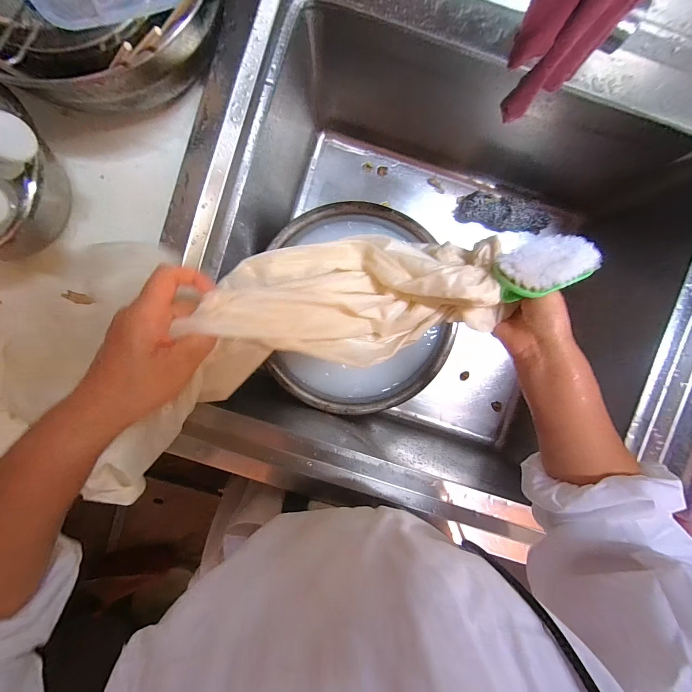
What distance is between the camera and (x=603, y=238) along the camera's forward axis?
20.77 inches

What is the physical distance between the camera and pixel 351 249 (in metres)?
0.338

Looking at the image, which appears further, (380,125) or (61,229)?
(380,125)

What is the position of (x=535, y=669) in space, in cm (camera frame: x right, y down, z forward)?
(9.4, 16.0, 15.5)

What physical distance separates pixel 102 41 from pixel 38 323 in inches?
13.76

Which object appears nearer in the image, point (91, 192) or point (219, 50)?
point (219, 50)

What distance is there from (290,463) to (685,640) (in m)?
0.340

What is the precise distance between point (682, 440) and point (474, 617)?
416mm

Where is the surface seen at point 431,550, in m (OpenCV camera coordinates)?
(0.060, 0.144, 0.221)

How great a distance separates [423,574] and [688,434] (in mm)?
432

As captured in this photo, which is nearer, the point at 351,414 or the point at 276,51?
the point at 276,51

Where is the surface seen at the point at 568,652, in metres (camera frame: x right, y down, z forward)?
(0.117, 0.162, 0.166)

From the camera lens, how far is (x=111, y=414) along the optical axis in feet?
0.674

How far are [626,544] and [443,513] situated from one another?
19.2cm

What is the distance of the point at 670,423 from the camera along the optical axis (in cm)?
39.4

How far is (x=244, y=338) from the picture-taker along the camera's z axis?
258 millimetres

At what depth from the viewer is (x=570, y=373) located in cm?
29.0

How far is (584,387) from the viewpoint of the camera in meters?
0.288

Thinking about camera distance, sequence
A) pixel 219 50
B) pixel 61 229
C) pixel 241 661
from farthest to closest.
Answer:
pixel 61 229 → pixel 219 50 → pixel 241 661

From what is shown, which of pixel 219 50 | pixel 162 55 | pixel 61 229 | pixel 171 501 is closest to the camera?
pixel 162 55

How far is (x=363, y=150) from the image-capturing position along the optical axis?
0.616 m

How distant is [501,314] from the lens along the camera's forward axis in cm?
34.3

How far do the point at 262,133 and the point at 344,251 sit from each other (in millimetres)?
196
